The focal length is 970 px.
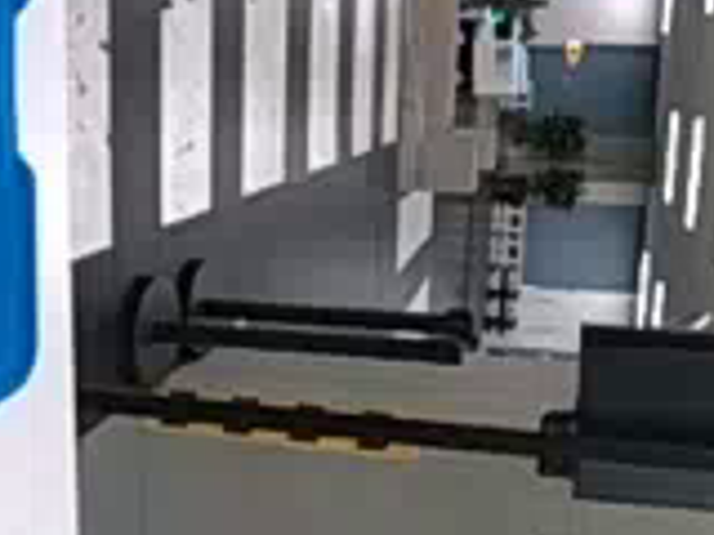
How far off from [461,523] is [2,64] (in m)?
2.327

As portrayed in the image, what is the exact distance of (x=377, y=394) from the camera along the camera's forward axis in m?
2.822

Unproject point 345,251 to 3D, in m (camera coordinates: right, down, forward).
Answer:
(-0.067, -0.089, 5.426)

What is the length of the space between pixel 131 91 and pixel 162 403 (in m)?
1.011

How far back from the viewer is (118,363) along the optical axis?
8.564 feet

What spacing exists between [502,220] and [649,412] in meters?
10.445

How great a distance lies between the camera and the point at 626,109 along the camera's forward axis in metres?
11.546

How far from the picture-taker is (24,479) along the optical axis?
0.674m

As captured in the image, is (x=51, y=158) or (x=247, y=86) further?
(x=247, y=86)

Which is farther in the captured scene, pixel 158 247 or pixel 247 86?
pixel 247 86

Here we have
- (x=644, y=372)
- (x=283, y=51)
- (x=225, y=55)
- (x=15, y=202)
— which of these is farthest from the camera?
(x=283, y=51)

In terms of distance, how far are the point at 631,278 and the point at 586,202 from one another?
3.551ft

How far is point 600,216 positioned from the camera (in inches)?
466.37

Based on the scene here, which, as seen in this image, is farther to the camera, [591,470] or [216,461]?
[216,461]

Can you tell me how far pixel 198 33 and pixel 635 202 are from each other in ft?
31.411

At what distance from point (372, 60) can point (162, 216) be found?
127.49 inches

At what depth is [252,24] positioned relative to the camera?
3491 mm

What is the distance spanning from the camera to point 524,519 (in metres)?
2.586

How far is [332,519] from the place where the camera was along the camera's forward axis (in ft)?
8.867

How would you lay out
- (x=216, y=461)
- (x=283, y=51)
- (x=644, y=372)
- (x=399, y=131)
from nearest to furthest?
(x=644, y=372) → (x=216, y=461) → (x=283, y=51) → (x=399, y=131)

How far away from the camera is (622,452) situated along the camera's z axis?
172.5cm

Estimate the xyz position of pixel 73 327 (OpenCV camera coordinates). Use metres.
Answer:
(-0.694, 0.147, 2.344)

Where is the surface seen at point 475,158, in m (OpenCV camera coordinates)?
(0.936, -0.875, 7.730)
